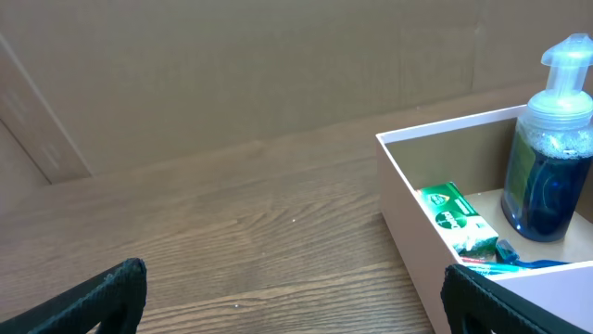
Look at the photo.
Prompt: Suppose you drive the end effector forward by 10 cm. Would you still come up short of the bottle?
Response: yes

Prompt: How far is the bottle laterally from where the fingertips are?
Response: right 20.5 cm

